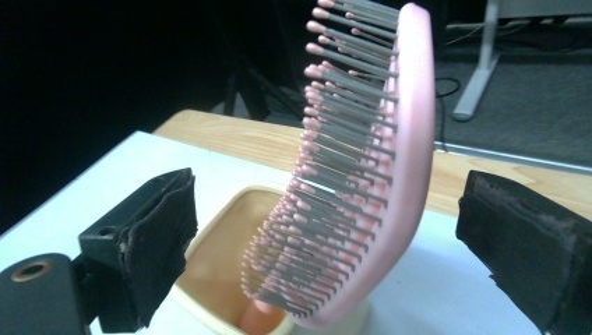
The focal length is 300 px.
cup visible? yes
